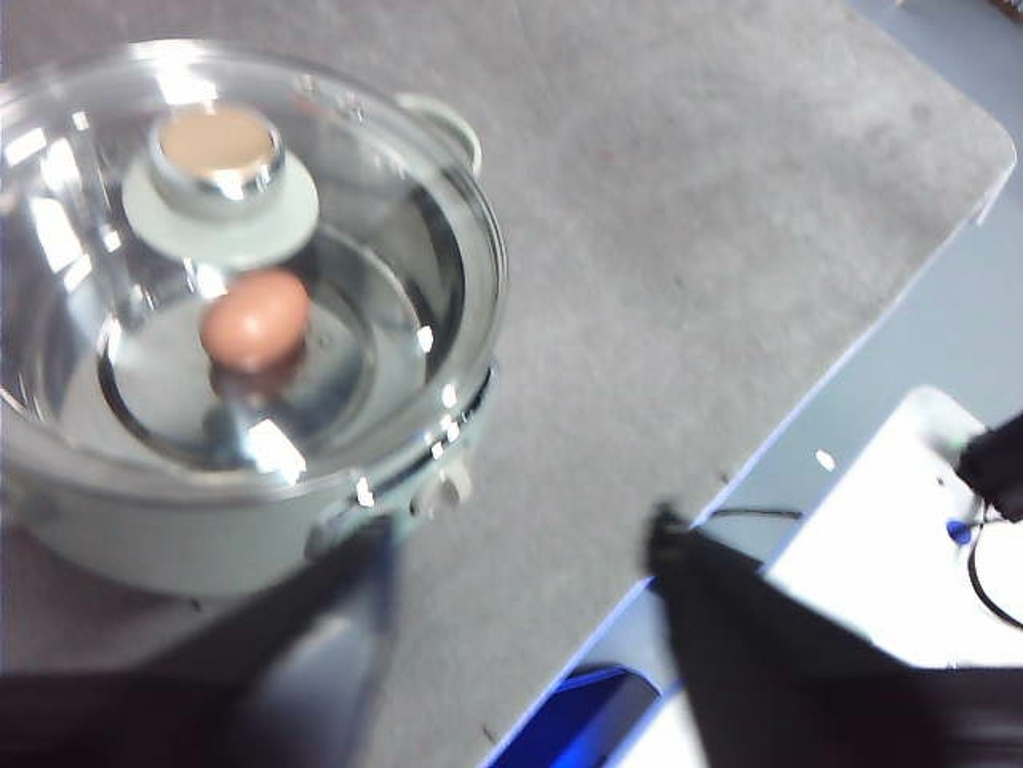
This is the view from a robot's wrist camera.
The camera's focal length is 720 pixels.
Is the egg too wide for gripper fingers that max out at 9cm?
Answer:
no
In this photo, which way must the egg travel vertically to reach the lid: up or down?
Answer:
up
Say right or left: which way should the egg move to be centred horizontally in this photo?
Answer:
right
